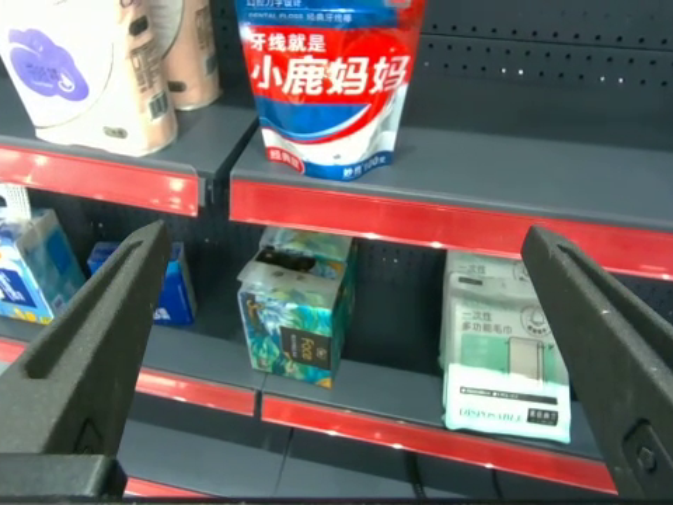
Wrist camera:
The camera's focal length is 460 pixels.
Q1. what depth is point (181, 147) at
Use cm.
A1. Looks like 46.4 centimeters.

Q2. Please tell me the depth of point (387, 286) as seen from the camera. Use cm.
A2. 85.6 centimeters.

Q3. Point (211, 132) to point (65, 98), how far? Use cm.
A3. I'd say 13.9 centimeters.

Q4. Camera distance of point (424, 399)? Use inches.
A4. It's about 27.6 inches away.

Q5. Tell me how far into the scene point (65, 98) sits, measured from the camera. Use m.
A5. Around 0.416 meters.

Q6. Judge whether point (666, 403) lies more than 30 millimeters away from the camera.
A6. Yes.

